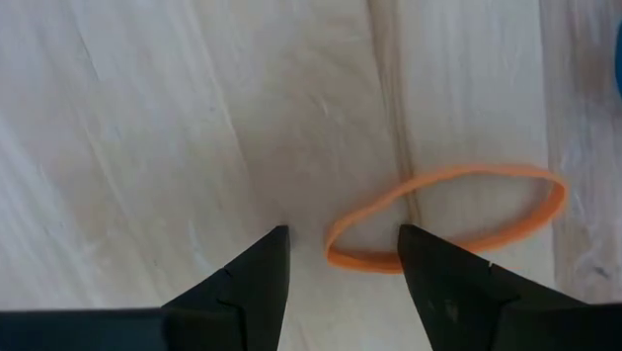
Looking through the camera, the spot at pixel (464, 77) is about 0.090 m away.
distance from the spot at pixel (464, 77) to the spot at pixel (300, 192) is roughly 0.058 m
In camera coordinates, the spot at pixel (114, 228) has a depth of 0.104 m.
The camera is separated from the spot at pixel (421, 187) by 0.099 m.
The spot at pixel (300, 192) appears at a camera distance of 0.100 m.
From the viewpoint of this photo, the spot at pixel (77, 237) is 0.105 m away.
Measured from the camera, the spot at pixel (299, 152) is 0.096 m away.
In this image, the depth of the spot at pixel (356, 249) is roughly 0.105 m.
